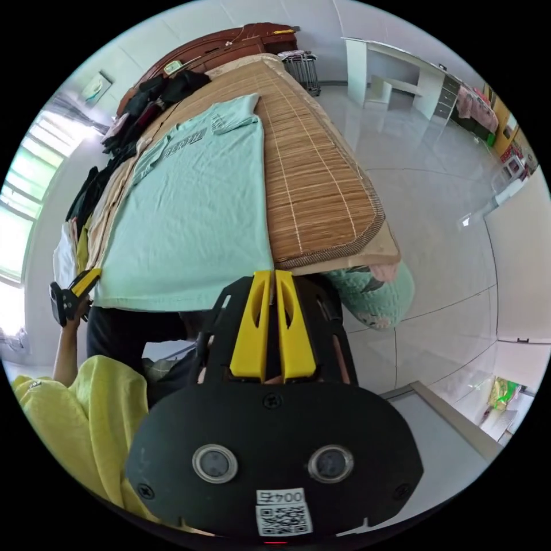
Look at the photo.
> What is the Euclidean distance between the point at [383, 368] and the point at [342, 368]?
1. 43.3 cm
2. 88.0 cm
2. 88.0 cm
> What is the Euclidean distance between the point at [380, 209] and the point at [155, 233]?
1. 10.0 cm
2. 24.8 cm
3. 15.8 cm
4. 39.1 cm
4. 39.1 cm
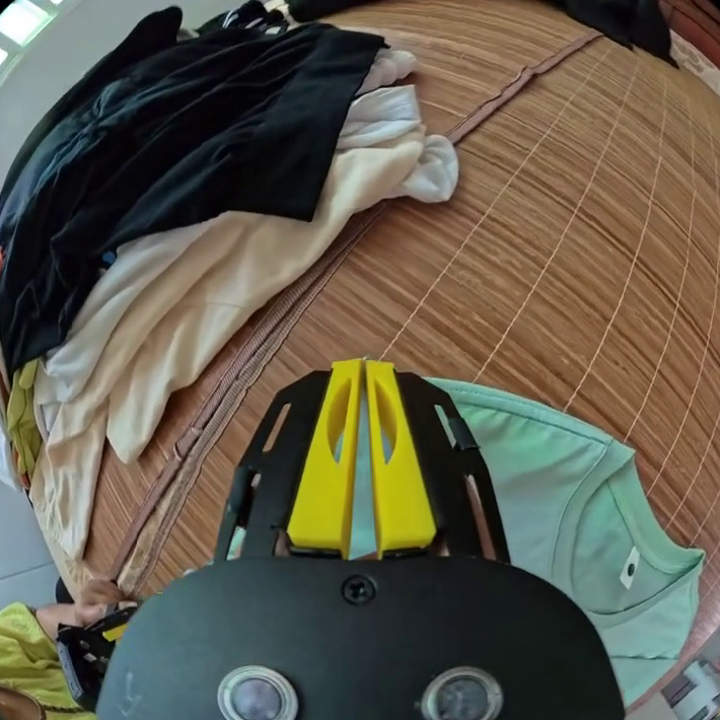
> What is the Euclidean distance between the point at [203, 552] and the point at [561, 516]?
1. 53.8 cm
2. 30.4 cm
2. 30.4 cm
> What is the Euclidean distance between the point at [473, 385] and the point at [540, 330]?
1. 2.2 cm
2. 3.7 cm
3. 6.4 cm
3. 6.4 cm
